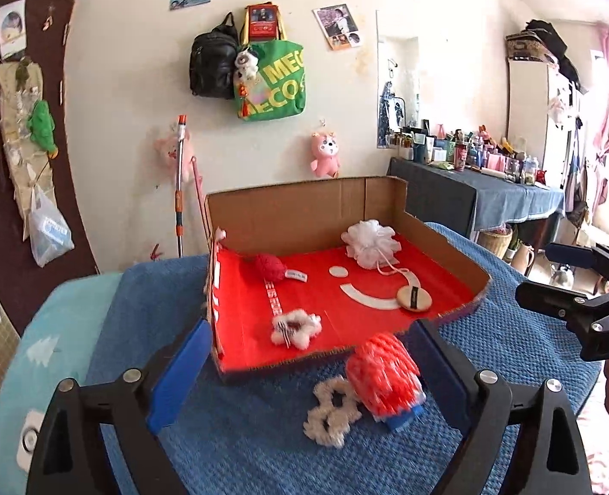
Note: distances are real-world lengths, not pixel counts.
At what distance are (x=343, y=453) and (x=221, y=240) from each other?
14.50 inches

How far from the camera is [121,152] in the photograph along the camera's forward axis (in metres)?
1.030

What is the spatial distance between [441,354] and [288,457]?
0.190 metres

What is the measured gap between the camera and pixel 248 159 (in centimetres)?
123.8

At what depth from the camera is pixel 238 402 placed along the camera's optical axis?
23.1 cm

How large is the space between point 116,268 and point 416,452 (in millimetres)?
1646

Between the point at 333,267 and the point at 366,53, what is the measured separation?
130.1 centimetres

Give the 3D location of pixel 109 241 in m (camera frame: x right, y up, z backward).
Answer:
(-1.105, 0.033, -1.206)

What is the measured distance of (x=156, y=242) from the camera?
1.291m

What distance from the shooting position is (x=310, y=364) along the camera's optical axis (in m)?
0.255

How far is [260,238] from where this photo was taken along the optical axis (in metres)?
0.458

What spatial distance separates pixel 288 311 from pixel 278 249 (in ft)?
0.492

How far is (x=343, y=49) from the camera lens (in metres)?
1.089

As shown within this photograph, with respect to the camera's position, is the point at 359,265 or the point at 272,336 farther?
the point at 359,265

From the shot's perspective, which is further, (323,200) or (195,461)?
(323,200)

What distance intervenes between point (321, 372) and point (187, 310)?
0.214 metres

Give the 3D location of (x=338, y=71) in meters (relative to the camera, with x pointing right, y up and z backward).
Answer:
(0.170, 0.905, -1.141)

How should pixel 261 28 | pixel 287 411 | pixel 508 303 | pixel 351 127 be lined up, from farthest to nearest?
pixel 351 127, pixel 261 28, pixel 508 303, pixel 287 411

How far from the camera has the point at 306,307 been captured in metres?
0.361

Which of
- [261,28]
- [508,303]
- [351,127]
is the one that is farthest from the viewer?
[351,127]

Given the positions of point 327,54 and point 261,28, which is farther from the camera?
point 327,54

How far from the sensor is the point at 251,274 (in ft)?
1.419

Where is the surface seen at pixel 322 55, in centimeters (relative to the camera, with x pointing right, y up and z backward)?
(8.6, 97.1, -108.3)
